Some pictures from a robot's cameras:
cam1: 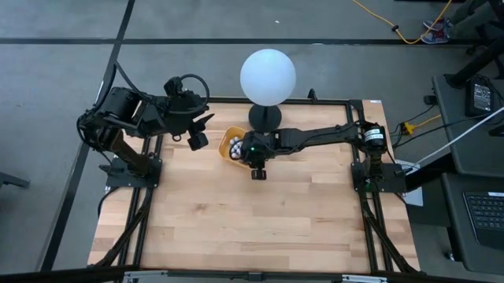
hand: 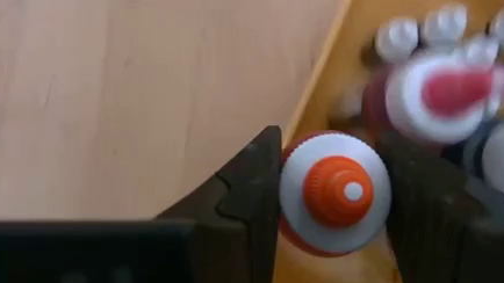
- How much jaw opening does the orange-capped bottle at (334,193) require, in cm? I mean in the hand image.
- 2.5 centimetres.
